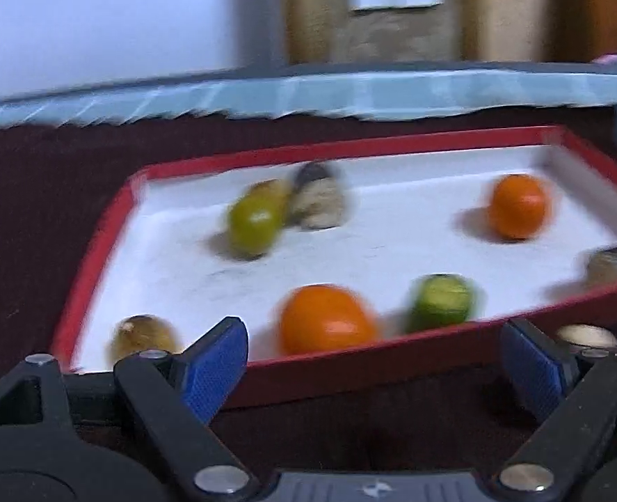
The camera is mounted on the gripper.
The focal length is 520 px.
Query: So how far away from us is the spot at pixel <87, 335> in this picture? A rough figure will do.
Result: That's 22 centimeters.
Query: Estimate, in the real 3D scene, the distance from the spot at pixel <366, 365> to the spot at pixel <616, 207>. A rough figure will do.
Result: 21 centimeters
Query: Compute the depth of the spot at pixel <366, 365> in camera coordinates. A rough figure will do.
Result: About 20 centimeters from the camera.
Query: Which one is deeper in the image, the spot at pixel <616, 207> or the spot at pixel <225, 373>?
Result: That's the spot at pixel <616, 207>.
Query: Estimate how far from the lens the spot at pixel <465, 386> is. A rough figure will do.
Result: 21 centimeters from the camera.
